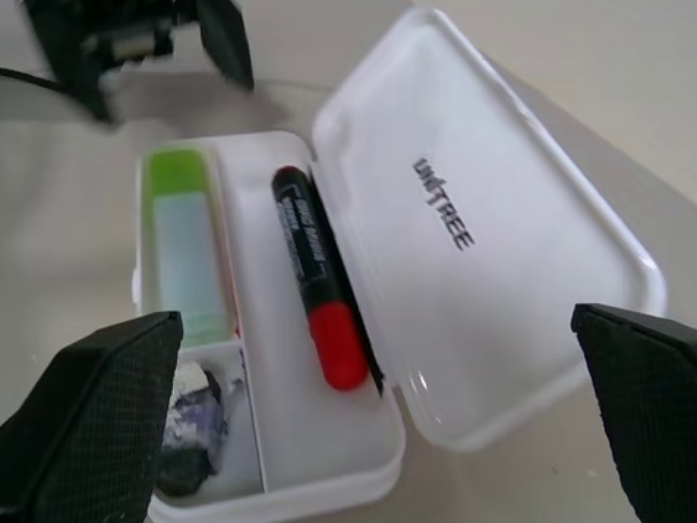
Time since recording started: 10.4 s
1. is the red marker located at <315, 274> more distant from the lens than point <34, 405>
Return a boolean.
True
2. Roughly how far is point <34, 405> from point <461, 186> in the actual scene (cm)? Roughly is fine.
17 cm
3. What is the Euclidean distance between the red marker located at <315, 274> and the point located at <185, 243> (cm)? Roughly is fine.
6 cm
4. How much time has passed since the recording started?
10.4 s
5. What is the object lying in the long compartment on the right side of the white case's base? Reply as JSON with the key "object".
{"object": "marker"}
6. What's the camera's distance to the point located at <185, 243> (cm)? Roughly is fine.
25 cm
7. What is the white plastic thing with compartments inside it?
It is a pencil case or storage box.
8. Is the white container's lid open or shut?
Open
